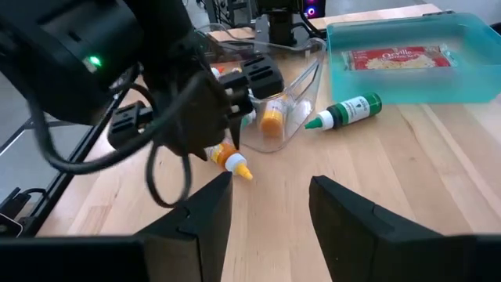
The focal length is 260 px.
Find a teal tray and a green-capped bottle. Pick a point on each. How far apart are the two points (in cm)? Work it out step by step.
Teal tray: at (466, 82), depth ≈ 36.3 cm
Green-capped bottle: at (358, 108), depth ≈ 37.3 cm
Gap across the image ≈ 15.7 cm
Depth gap = 37.3 − 36.3 = 1.0 cm
Total distance = √(gap across the image² + depth gap²) = √(15.7² + 1.0²) = 15.7 cm
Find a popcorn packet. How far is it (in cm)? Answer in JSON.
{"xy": [416, 57], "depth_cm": 46.9}
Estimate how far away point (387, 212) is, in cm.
6.9
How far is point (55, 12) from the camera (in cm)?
13.2
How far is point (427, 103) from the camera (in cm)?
40.2
